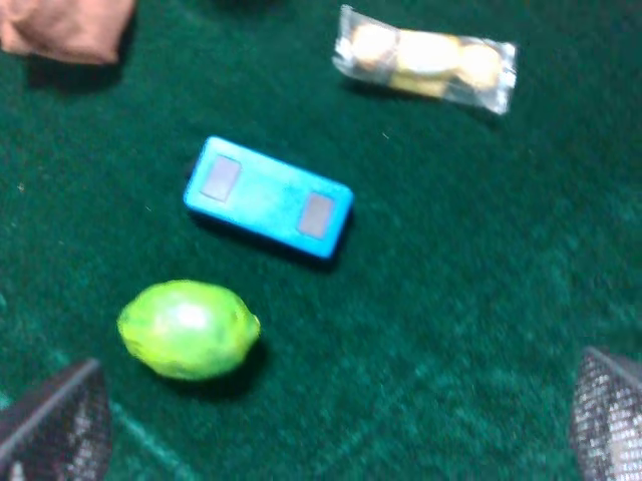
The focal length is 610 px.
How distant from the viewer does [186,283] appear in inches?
15.95

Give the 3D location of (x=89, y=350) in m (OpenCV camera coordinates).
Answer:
(-0.163, 0.076, 0.430)

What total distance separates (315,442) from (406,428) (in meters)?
0.07

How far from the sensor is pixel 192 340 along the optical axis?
1.255 feet

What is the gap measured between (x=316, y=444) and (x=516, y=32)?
0.36 meters

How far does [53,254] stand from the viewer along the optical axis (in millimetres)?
436

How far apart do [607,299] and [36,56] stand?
46.9 centimetres

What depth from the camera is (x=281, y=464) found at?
43.5 centimetres

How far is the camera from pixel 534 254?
479mm

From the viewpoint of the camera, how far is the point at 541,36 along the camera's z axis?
507mm

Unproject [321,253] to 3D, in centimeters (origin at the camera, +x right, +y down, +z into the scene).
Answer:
(-0.1, 0.8, 43.4)

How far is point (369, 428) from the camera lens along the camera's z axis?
445 millimetres

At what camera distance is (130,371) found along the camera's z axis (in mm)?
432

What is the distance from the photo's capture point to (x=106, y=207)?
44.5 centimetres

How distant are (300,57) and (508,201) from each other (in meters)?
0.20

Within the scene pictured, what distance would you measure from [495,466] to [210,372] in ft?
0.73

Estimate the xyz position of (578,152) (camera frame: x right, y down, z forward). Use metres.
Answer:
(0.205, -0.071, 0.496)

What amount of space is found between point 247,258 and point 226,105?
11.8cm
